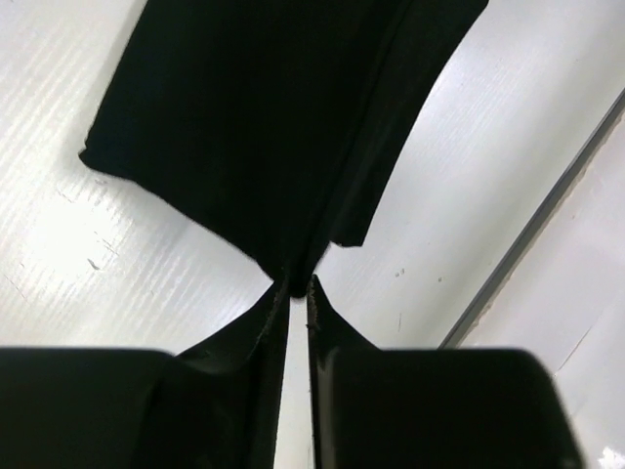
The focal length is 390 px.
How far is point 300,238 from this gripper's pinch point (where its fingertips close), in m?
0.099

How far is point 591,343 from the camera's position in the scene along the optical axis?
0.407 metres

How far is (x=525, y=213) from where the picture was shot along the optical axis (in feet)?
1.081

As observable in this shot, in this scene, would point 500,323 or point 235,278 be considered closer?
point 235,278

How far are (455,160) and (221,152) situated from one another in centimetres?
17.3

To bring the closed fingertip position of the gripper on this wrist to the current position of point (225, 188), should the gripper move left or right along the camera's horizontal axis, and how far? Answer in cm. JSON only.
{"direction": "left", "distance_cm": 4.7}

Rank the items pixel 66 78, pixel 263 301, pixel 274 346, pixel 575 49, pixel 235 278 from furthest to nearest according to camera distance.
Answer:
pixel 575 49
pixel 235 278
pixel 66 78
pixel 263 301
pixel 274 346

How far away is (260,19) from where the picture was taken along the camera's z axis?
0.213 metres

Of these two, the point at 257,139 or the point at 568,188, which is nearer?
the point at 257,139

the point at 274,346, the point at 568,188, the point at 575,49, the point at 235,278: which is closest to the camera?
the point at 274,346

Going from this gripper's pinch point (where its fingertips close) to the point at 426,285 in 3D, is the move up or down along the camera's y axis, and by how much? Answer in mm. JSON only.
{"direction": "down", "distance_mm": 22}

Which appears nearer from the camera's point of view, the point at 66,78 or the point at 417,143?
the point at 66,78

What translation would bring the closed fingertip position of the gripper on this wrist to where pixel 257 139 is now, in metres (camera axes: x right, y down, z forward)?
(-0.027, -0.076, 0.082)

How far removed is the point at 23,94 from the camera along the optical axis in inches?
7.48

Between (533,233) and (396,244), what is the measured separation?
5.40 inches

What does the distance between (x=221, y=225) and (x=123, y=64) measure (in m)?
0.101

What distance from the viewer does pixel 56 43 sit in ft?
0.618

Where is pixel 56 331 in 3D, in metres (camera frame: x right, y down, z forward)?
(-0.153, 0.056, 0.227)

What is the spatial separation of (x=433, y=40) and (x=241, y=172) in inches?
6.19

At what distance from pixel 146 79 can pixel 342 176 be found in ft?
0.419

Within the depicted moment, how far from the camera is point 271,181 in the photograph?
0.240 meters

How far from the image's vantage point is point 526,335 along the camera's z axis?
36.6 cm

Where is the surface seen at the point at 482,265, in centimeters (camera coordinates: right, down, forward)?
(14.7, 2.3, 32.9)

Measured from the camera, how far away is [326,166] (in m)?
0.248

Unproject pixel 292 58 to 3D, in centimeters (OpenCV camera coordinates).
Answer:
(-1.2, -10.6, 22.6)

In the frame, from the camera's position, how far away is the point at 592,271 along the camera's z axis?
0.372 metres

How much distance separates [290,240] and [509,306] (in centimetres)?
22.5
